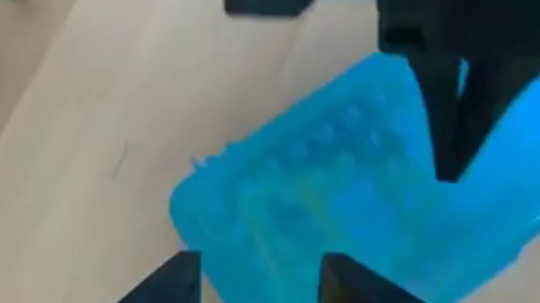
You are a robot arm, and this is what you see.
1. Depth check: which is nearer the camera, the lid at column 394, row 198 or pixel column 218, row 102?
The lid at column 394, row 198
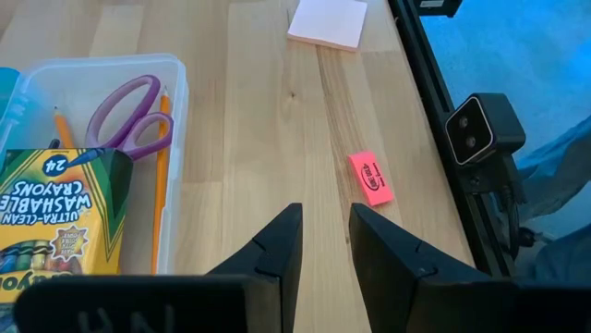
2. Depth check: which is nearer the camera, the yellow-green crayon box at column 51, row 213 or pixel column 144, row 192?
The yellow-green crayon box at column 51, row 213
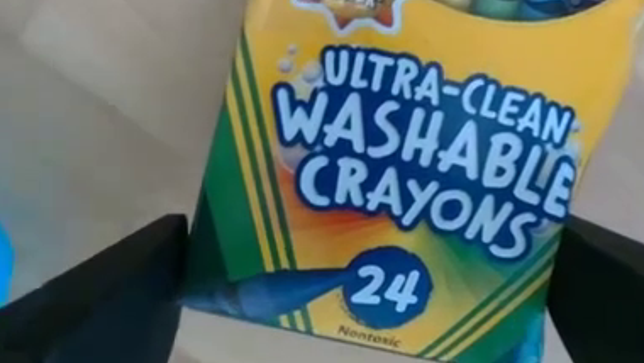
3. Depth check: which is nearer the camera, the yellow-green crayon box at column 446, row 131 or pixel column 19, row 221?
The yellow-green crayon box at column 446, row 131
